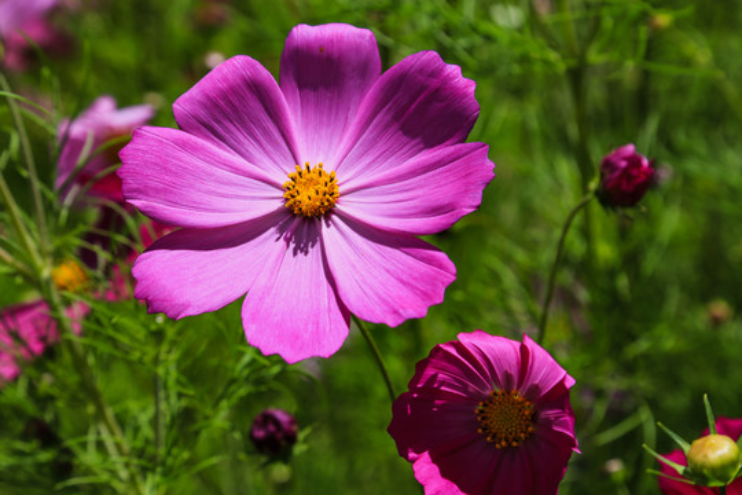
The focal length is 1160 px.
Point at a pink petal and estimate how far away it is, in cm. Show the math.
Pixel: (193, 180)
Endpoints: (122, 161), (282, 205)
Size in the image = √((282 - 122)² + (205 - 161)²) = 166 px
True size ≈ 3.5 cm
Distance from the camera = focal length × true size / size in the image = 1160 × 3.5 / 166 = 24.5 cm
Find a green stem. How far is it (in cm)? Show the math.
Pixel: (557, 264)
Endpoints: (536, 341), (590, 191)
Size in the image = √((590 - 536)² + (341 - 191)²) = 159 px
True size ≈ 3.6 cm
Distance from the camera = focal length × true size / size in the image = 1160 × 3.6 / 159 = 26.3 cm
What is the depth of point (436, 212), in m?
0.235
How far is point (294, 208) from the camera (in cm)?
25.8
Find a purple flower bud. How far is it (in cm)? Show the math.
Pixel: (624, 176)
Endpoints: (610, 205), (635, 149)
Size in the image = √((635 - 610)² + (205 - 149)²) = 61 px
True size ≈ 1.4 cm
Distance from the camera = focal length × true size / size in the image = 1160 × 1.4 / 61 = 26.6 cm
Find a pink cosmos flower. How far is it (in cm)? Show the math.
Pixel: (308, 190)
Endpoints: (135, 267), (476, 116)
Size in the image = √((476 - 135)² + (267 - 116)²) = 373 px
True size ≈ 7.9 cm
Distance from the camera = focal length × true size / size in the image = 1160 × 7.9 / 373 = 24.6 cm
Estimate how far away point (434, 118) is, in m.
0.243
